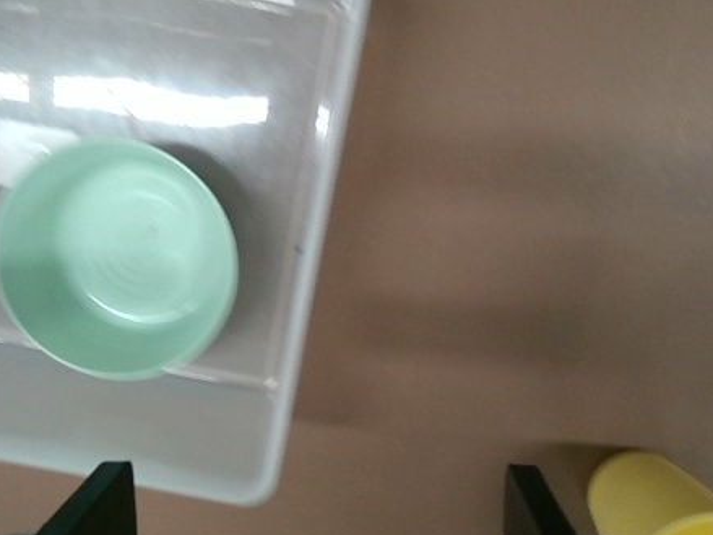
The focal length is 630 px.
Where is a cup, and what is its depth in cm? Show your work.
Location: (114, 256)
Endpoints: (27, 171), (203, 347)
Apparent size = sqrt((203 - 27)^2 + (347 - 171)^2) = 249 px
Real size: about 12.9 cm
Depth = focal length * real size / apparent size = 630 * 12.9 / 249 = 32.6 cm
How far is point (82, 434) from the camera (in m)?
0.296
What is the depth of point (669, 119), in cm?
33.9
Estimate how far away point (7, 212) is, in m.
0.322
